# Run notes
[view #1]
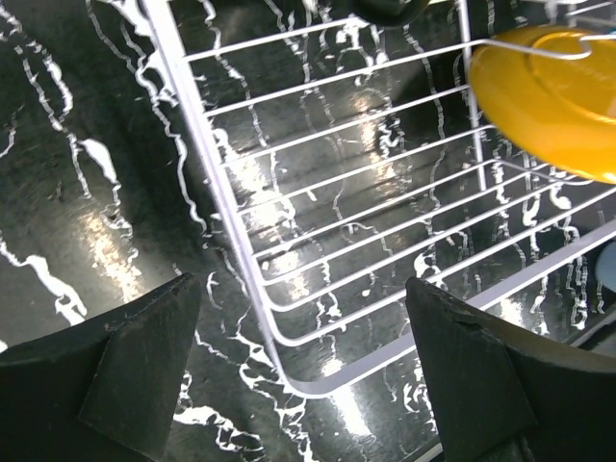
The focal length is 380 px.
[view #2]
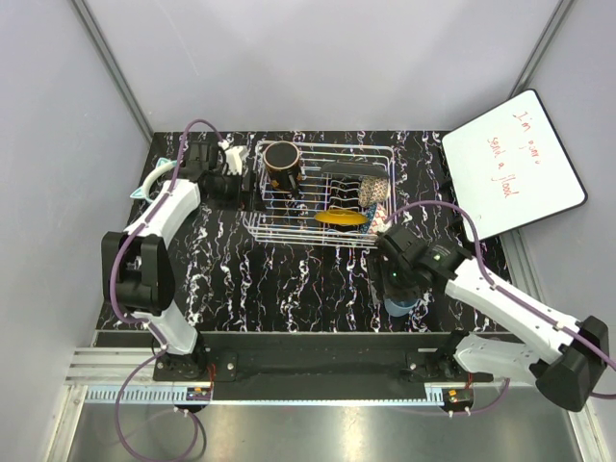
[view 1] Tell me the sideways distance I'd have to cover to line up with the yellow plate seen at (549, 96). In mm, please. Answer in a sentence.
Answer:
The arm's lateral step to align the jaws with the yellow plate seen at (549, 96) is 155 millimetres to the right.
